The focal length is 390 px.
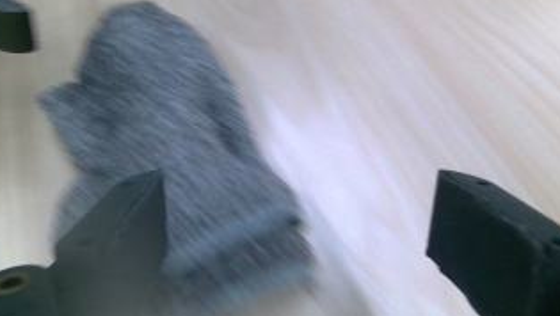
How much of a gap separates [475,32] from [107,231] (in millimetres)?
225

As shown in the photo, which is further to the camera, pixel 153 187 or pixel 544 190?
pixel 544 190

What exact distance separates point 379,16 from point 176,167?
0.158 metres

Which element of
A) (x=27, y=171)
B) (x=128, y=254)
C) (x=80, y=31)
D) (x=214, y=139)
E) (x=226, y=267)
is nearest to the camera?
(x=128, y=254)

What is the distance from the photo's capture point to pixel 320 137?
19.5 centimetres

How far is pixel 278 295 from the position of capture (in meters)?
0.158

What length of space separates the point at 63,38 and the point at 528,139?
0.273 metres

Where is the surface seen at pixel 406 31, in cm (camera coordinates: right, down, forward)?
(7.2, -7.3, 22.7)

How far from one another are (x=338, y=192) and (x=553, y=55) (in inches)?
5.57

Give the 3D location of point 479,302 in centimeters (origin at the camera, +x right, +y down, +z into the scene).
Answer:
(4.2, 3.1, 8.2)

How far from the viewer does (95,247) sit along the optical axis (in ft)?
0.211

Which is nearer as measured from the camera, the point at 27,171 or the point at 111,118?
the point at 111,118

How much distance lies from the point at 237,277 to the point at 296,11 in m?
0.172

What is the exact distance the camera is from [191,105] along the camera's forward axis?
16.5cm

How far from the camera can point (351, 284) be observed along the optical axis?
158 millimetres

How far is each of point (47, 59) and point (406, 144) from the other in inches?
8.61

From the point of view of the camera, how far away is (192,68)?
17.6cm

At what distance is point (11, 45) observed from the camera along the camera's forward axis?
0.125 meters

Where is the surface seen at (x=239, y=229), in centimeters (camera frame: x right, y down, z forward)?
(-1.4, 2.5, 13.4)

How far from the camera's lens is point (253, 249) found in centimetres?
13.6

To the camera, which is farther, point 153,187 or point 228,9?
point 228,9

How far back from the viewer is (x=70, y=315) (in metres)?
0.065

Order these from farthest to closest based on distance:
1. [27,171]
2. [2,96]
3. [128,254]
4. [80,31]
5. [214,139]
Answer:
[80,31], [2,96], [27,171], [214,139], [128,254]
